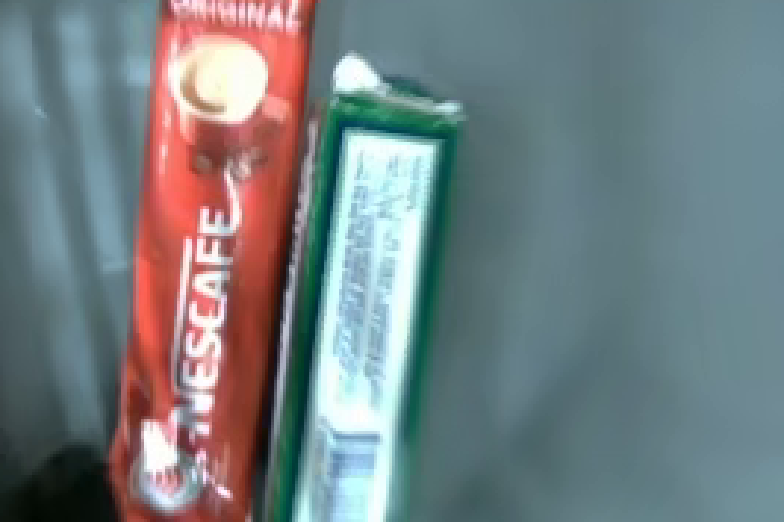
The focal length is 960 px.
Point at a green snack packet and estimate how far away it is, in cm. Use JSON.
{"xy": [381, 131], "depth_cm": 17.9}
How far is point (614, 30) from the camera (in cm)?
21.7
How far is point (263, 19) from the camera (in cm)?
19.6
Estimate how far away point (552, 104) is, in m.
0.216
